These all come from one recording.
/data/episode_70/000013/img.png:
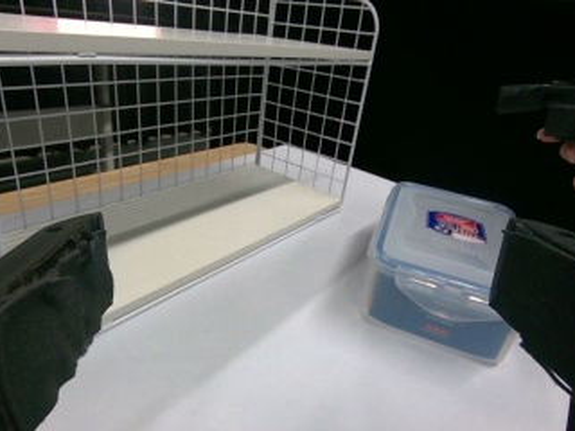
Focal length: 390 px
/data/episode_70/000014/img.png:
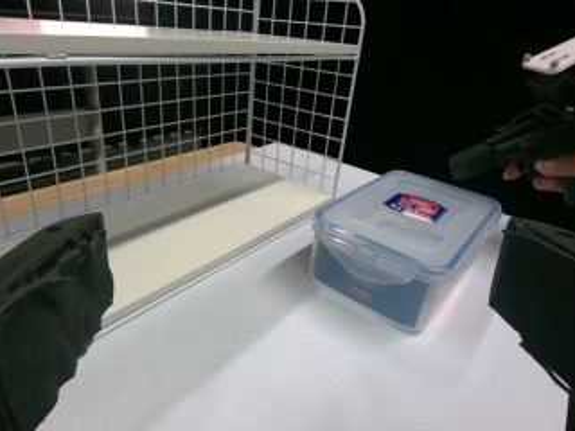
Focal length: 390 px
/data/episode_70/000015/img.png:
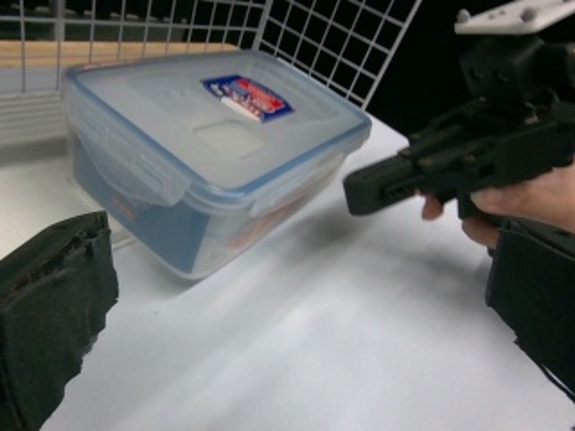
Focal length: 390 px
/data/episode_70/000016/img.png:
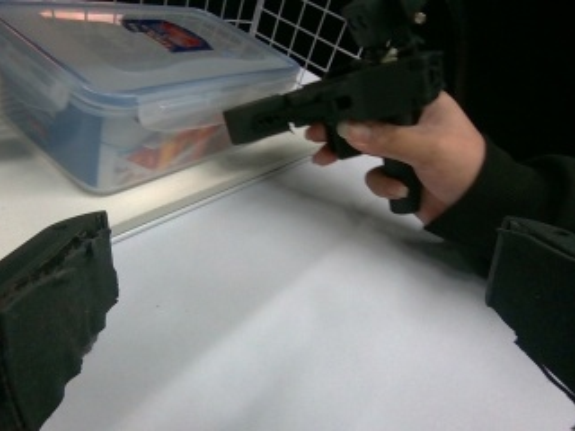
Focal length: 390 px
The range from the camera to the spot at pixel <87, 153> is 208mm.
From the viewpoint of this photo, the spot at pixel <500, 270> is 89mm away.
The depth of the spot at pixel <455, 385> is 230mm.
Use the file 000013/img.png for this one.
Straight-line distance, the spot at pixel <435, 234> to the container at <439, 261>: 47mm.
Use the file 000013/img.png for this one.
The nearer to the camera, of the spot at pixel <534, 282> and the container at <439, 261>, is the spot at pixel <534, 282>.
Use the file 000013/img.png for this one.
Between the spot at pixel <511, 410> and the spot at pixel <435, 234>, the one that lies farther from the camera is the spot at pixel <435, 234>.
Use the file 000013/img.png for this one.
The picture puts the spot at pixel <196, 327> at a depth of 299mm.
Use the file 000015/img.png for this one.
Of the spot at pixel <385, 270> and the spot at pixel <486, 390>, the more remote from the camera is the spot at pixel <385, 270>.
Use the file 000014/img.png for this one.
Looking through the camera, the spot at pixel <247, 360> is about 276mm away.
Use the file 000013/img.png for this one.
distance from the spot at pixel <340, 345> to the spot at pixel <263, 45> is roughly 241mm
